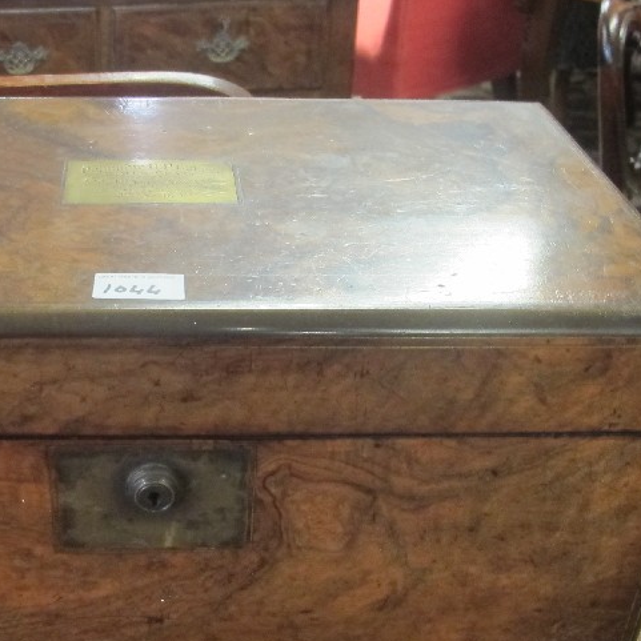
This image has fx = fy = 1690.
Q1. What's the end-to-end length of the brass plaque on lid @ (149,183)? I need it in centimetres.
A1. Approximately 8.4cm.

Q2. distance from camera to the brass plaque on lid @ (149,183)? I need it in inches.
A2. Approximately 32.3in.

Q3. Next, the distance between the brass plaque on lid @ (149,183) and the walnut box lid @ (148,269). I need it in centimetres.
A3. Approximately 10.0cm.

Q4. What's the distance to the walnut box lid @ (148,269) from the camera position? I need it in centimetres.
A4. Approximately 73.3cm.

